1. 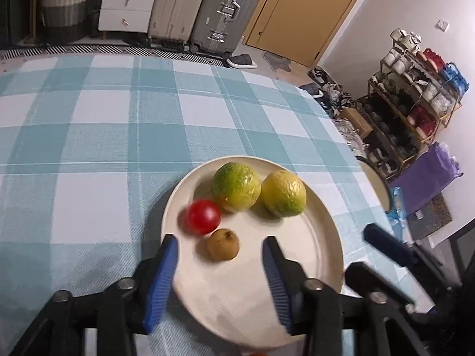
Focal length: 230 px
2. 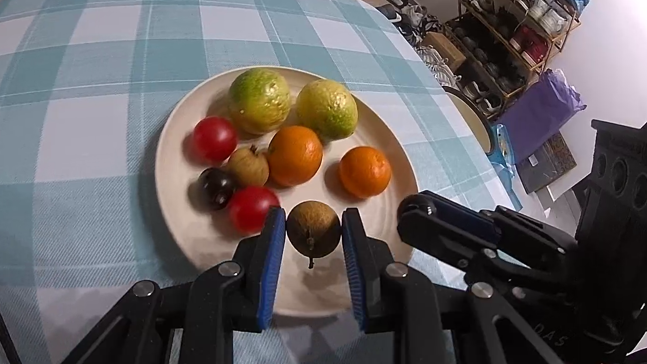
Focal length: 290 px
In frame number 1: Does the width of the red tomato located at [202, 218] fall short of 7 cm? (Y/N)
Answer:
Y
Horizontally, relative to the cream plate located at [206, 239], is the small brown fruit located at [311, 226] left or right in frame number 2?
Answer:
Right
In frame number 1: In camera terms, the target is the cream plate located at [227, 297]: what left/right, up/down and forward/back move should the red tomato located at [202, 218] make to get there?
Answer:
2.4 cm to the right, then 8.0 cm down, then 1.5 cm back
